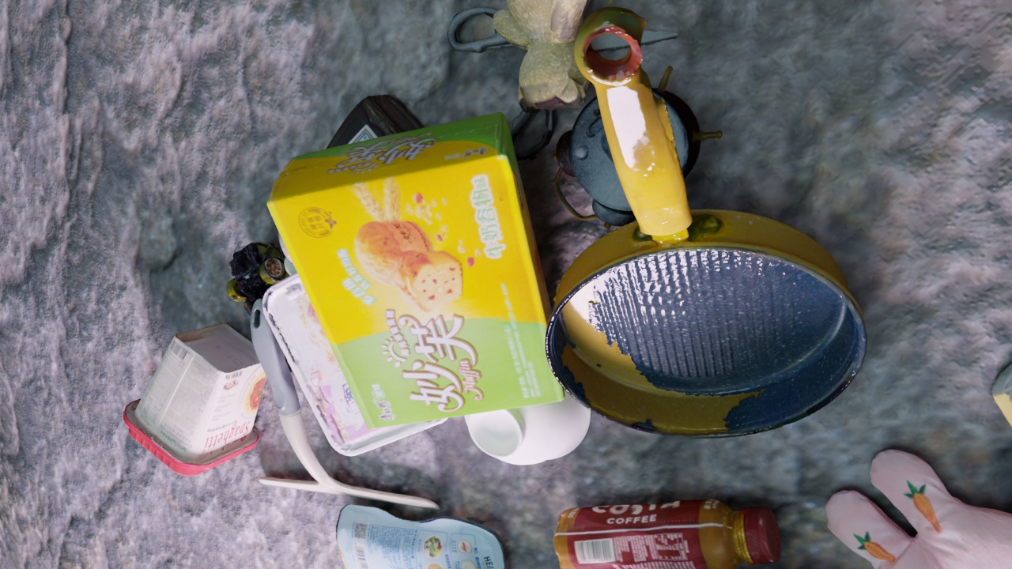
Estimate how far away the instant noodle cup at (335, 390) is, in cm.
66.0
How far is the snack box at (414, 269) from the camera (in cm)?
52.0
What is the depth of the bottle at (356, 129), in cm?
64.1
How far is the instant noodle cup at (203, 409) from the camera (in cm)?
77.0
